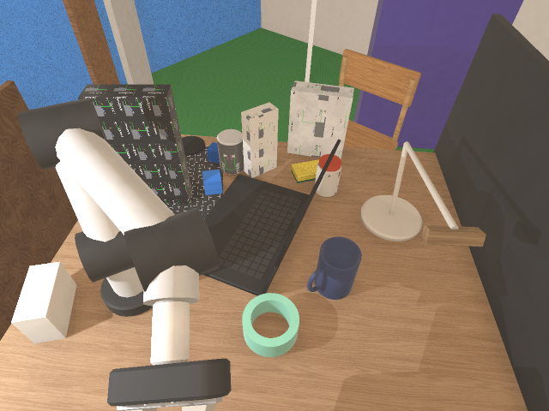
(1) How far away from the viewer does the mug at (334,277) sit, in m? Tell me briefly.
Solution: 0.697 m, roughly.
(2) How far away from the viewer does the surface at (112,163) sit, in m? Tell me briefly.
Solution: 0.517 m, roughly.
(3) How far away from the viewer does the box at (318,118) sit, in m? Tell me briefly.
Solution: 0.994 m, roughly.
(4) How far away from the viewer does the surface at (366,281) sit, in m? Tell me briefly.
Solution: 0.787 m, roughly.
(5) How far away from the viewer does the surface at (141,388) sit, in m? Tell me briefly.
Solution: 0.408 m, roughly.
(6) How far away from the viewer does the surface at (190,231) sit, in m? Tell me briefly.
Solution: 0.465 m, roughly.
(7) Depth of the surface at (289,229) from the viewer, in m? Answer in a sentence.
Solution: The camera is 0.872 m from the surface at (289,229).
(8) How distant is the surface at (112,163) from the surface at (289,229), in m? Tell me briefly.
Solution: Just about 0.462 m.
